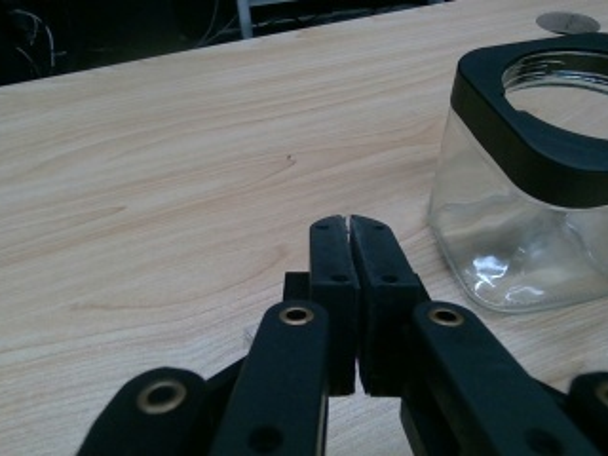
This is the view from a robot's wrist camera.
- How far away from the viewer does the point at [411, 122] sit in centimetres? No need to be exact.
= 27
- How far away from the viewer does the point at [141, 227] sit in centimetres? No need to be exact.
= 22
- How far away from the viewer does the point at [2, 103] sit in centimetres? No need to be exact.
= 31
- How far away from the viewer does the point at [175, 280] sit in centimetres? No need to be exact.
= 19
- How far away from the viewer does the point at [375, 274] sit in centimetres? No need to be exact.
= 8
